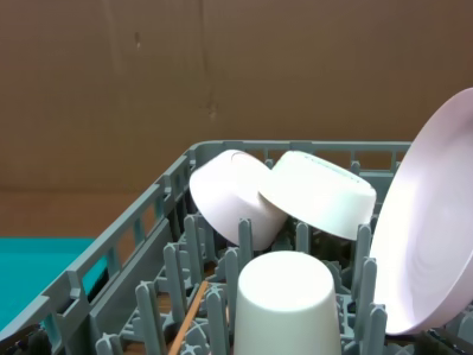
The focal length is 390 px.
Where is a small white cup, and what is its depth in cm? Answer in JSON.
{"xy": [286, 327], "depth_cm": 20.3}
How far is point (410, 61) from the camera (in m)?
0.511
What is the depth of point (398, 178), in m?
0.355
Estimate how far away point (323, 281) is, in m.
0.218
